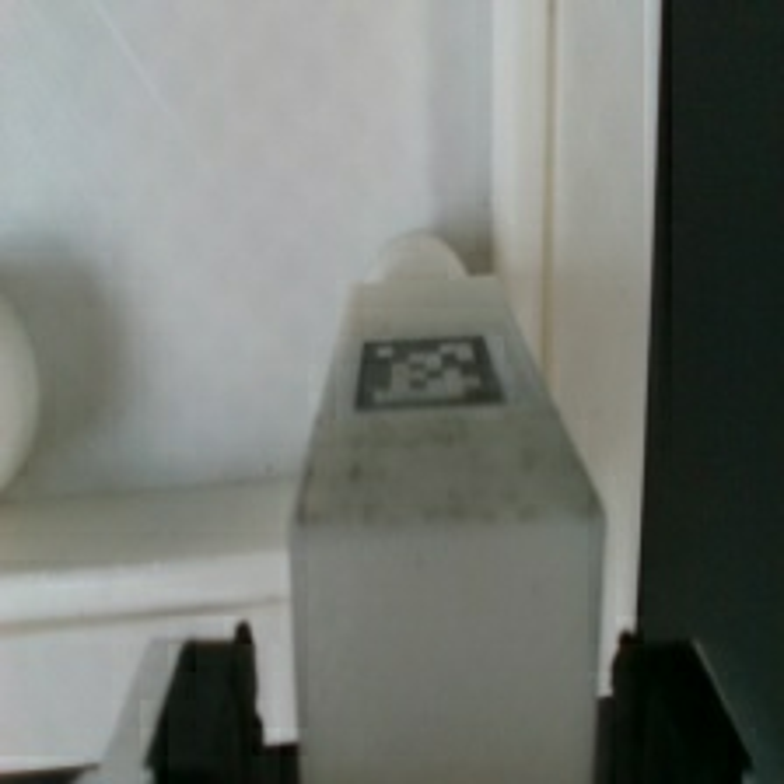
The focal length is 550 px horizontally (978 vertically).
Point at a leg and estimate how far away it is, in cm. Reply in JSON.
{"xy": [439, 491], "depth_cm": 5.8}
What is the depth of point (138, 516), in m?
0.139
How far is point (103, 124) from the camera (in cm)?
13.3
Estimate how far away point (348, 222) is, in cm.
13.8
